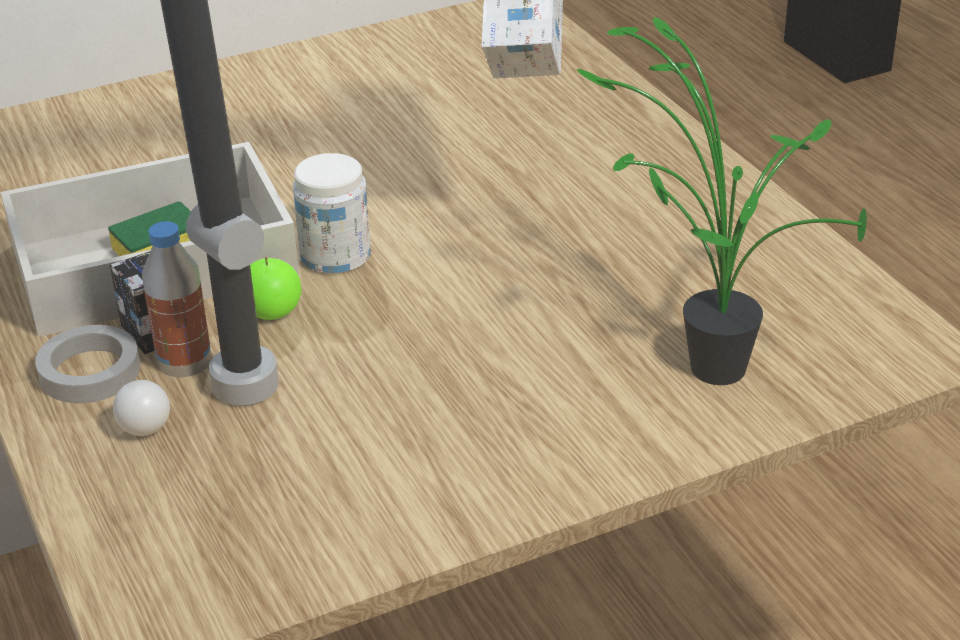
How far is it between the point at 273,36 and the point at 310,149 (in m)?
0.313

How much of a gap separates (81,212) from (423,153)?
0.443m

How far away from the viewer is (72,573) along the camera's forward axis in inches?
59.10

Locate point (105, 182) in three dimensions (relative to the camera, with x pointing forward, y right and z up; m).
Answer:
(1.943, -0.447, 0.164)

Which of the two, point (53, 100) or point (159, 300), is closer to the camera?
point (159, 300)

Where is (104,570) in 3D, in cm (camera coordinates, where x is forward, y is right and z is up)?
(150.3, -34.7, -23.1)

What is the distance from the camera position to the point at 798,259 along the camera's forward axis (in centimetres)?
189.3

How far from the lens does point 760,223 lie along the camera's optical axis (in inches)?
77.07

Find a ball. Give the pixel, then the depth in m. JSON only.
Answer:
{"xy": [141, 407], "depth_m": 1.623}

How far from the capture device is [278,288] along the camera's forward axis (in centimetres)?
177.9

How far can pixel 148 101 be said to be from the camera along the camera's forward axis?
224.2cm

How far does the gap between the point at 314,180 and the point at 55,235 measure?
1.159 feet

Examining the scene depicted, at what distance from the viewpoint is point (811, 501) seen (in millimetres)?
2702

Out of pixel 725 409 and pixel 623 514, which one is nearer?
pixel 623 514

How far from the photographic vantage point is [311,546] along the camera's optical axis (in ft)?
4.997

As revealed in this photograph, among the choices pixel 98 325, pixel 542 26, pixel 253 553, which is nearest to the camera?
pixel 253 553

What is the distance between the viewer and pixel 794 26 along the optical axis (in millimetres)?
4001

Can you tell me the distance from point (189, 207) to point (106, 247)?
0.394 ft
